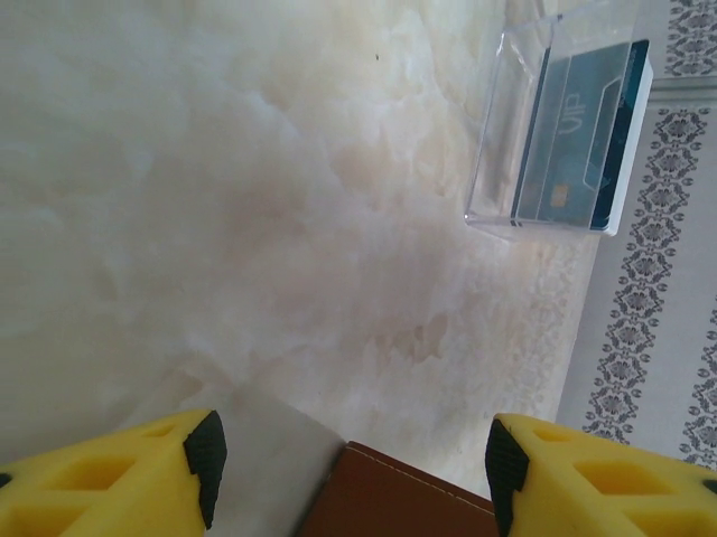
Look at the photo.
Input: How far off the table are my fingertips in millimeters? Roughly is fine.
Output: 46 mm.
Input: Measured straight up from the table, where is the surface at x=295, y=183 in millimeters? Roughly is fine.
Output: 0 mm.
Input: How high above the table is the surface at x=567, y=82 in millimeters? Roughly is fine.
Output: 33 mm.
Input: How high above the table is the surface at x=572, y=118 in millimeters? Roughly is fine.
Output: 40 mm.
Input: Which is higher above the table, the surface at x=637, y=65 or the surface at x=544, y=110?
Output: The surface at x=637, y=65.
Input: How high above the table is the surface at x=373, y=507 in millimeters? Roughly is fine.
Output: 27 mm.
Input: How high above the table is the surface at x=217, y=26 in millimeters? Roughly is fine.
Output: 0 mm.
